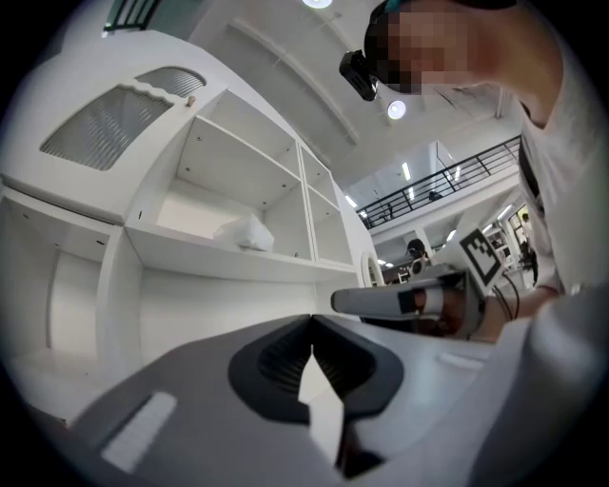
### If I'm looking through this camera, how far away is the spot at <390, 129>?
About 2.98 m.

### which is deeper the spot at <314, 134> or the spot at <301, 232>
The spot at <314, 134>.

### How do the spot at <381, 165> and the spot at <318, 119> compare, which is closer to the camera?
The spot at <318, 119>.

